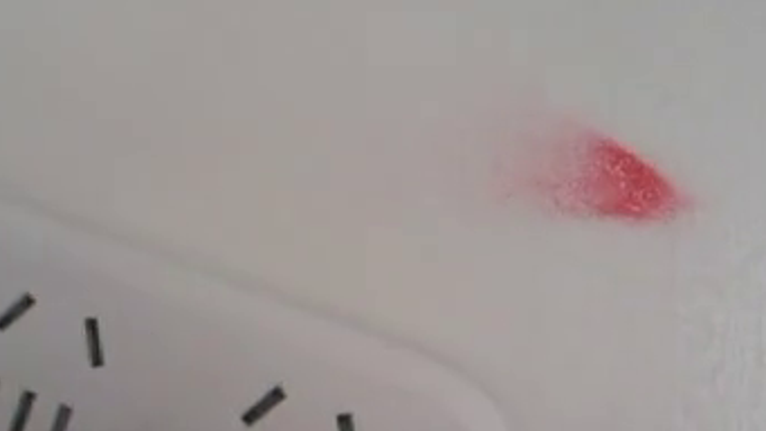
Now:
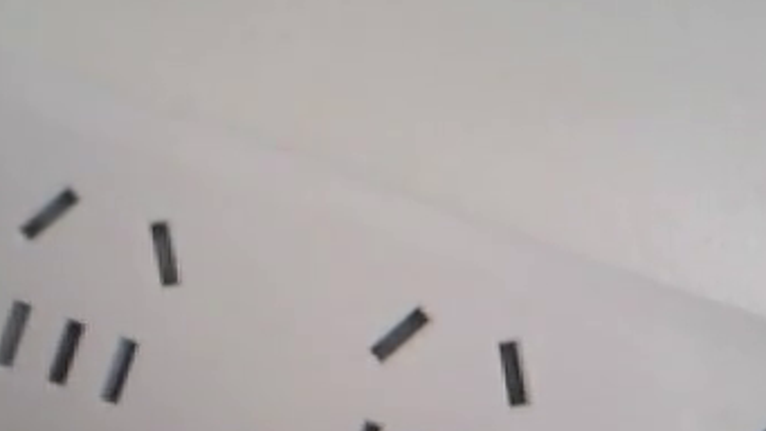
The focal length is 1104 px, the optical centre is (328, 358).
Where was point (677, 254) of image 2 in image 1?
[290, 259]
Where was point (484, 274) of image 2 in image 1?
[81, 267]
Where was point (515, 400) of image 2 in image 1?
[95, 362]
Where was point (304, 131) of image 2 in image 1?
out of view
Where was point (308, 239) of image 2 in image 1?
out of view
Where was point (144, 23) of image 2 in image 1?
out of view
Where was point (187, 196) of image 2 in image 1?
out of view
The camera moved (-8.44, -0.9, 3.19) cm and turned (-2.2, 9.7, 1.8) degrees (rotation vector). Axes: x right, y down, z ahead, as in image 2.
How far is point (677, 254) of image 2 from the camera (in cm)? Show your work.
Same point in image 1: (290, 259)
Lens distortion: small
Corrected for the turn = (290, 259) rotated by (2.2, -9.7, -1.8) degrees = (95, 218)
Shift in x = 95 - 677 = -582 px
Pixels from centre = 95 - 328 = -233 px
Depth = (focal length × move right - pixels from centre × move ahead) / shift = (1104 × (-8.44) - (-233) × 3.19) / (-582) = (-9317.76 - (-743.27)) / (-582) = -8574.49 / (-582) = 14.7 cm
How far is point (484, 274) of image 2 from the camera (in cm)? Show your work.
Same point in image 1: (81, 267)
Lens distortion: small
Corrected for the turn = (81, 267) rotated by (2.2, -9.7, -1.8) degrees = (-130, 229)
Shift in x = -130 - 484 = -614 px
Pixels from centre = -130 - 328 = -458 px
Depth = (focal length × move right - pixels from centre × move ahead) / shift = (1104 × (-8.44) - (-458) × 3.19) / (-614) = (-9317.76 - (-1461.02)) / (-614) = -7856.74 / (-614) = 12.8 cm
